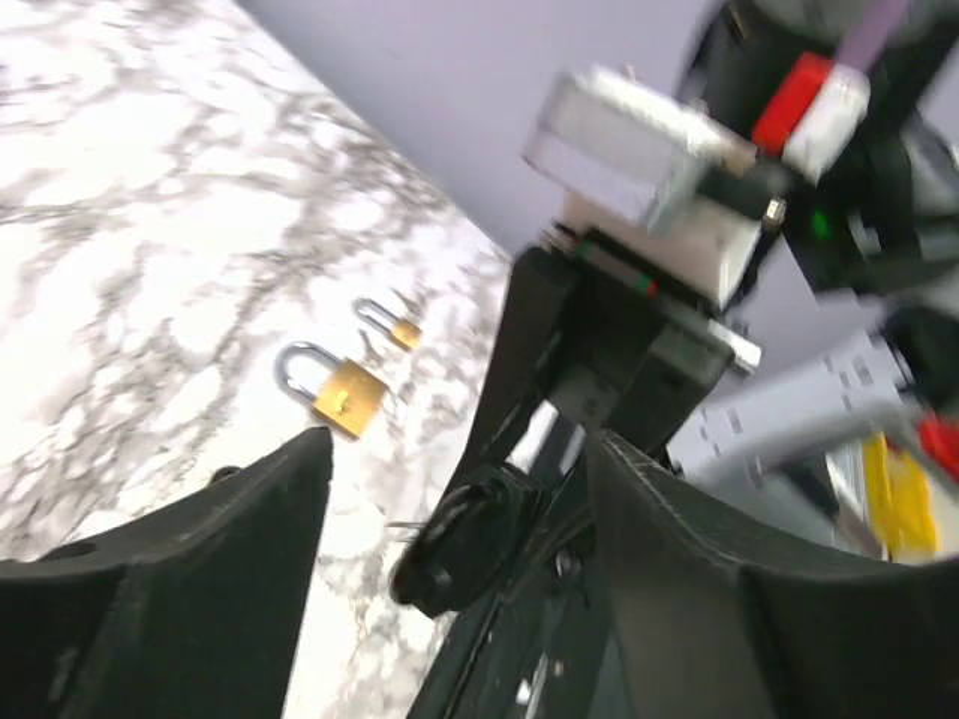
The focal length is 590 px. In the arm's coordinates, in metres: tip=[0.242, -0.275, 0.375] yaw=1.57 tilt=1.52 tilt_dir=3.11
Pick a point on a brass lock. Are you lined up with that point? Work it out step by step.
Brass lock: at (348, 400)
Where the gripper would land if it went straight down: (192, 660)
Error right in the image: about 0.071 m
Error up in the image: about 0.223 m
Image right, in the arm's axes = (cos(yaw), sin(yaw)) = (cos(1.57), sin(1.57)) = (0.001, 1.000)
Image up, in the arm's axes = (-sin(yaw), cos(yaw)) = (-1.000, 0.001)
Move = error right * image right + error up * image up = 0.071 * (0.001, 1.000) + 0.223 * (-1.000, 0.001) = (-0.223, 0.071) m
Target = tip + move = (0.242, -0.275) + (-0.223, 0.071) = (0.019, -0.204) m
Length of the move = sqrt((-0.223)^2 + 0.071^2) = 0.234 m
Lined up (within 0.02 m)? 0.234 >= 0.02, so no
